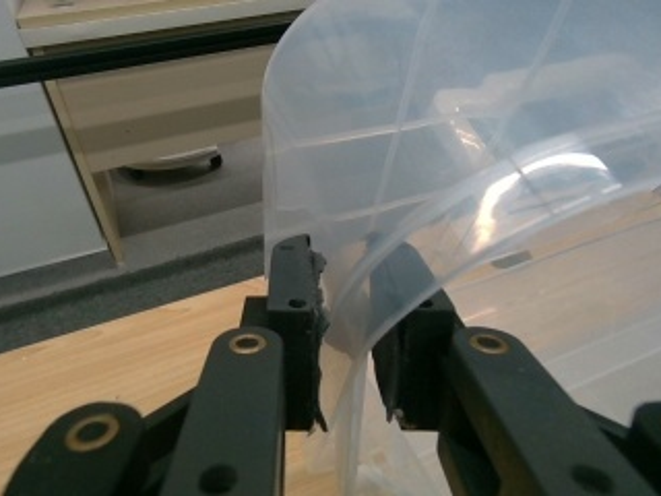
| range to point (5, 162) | 43in |
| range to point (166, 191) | 70in |
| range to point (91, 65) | 33in |
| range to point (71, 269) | 53in |
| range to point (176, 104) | 49in |
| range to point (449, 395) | 3in |
